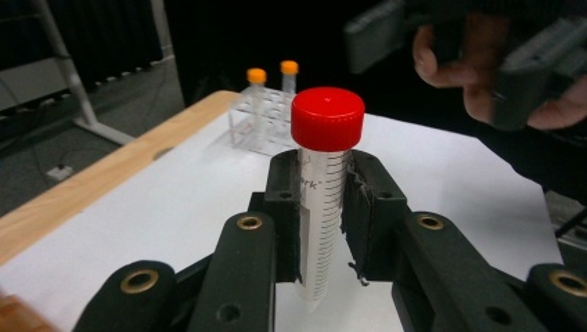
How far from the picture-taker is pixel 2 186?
1273 mm

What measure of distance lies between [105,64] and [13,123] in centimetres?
68.5

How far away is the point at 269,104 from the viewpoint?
436mm

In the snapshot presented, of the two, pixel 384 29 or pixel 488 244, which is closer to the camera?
pixel 384 29

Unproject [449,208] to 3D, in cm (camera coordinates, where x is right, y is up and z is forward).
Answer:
(19.0, -5.1, 36.7)

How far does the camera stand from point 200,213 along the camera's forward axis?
349 mm

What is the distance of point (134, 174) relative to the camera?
0.433 metres

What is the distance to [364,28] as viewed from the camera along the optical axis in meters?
0.161

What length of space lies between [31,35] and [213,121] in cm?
184.2

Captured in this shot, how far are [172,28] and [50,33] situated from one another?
554 mm

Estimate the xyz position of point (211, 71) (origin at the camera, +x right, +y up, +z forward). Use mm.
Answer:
(-410, 475, 1492)

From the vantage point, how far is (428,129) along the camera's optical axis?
20.25 inches

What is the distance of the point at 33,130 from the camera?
1617 mm

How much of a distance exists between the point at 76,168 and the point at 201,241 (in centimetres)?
139.9

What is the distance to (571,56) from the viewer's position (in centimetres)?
11.0

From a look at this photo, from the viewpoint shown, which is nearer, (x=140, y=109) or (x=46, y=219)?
(x=46, y=219)

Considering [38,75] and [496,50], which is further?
[38,75]

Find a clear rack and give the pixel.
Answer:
(259, 125)
